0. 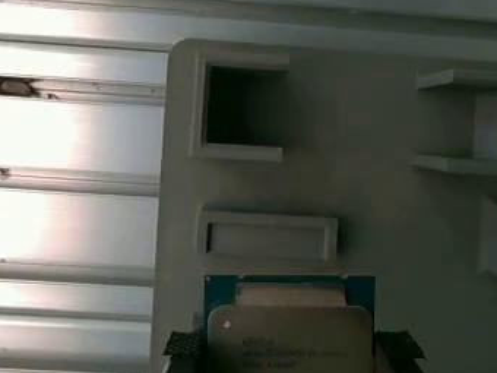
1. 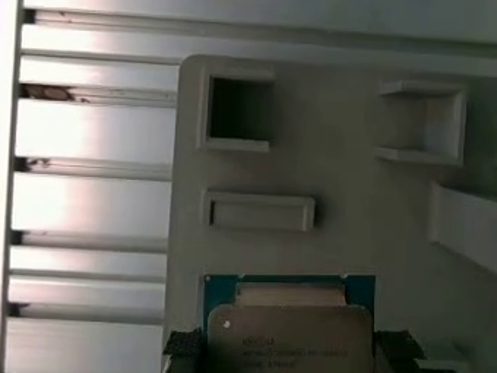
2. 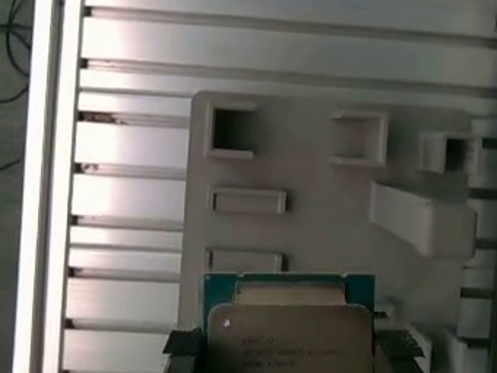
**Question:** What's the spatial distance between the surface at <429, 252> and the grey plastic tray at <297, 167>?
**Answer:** Estimated: 5.9 inches.

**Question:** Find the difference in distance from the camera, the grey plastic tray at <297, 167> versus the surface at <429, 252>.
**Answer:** I'd say 5.1 inches.

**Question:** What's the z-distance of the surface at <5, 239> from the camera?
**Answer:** About 49.4 inches from the camera.

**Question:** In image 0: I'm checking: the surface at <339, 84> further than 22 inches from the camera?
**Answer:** nope

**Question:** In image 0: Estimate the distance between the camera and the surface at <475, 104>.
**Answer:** I'd estimate 9.7 inches.

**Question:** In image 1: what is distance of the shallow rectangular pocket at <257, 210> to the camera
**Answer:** Around 11.8 inches.

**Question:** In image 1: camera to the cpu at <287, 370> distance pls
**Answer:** The camera is 5.8 inches from the cpu at <287, 370>.

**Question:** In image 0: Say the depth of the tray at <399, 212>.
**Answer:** 9.9 inches.

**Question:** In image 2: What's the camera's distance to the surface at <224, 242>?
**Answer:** 17.3 inches.

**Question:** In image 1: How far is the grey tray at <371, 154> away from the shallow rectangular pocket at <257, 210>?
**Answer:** About 2.7 inches, straight-line.

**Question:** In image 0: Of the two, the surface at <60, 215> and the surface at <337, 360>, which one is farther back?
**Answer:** The surface at <60, 215> is more distant.

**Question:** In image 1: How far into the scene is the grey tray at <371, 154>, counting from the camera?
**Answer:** Roughly 12.2 inches from the viewpoint.

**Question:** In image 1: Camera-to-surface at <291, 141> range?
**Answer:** I'd say 12.1 inches.

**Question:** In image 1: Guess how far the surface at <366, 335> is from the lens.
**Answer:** Looks like 5.9 inches.

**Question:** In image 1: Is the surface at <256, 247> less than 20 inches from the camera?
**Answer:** yep

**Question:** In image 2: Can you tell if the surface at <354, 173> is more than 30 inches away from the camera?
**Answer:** nope

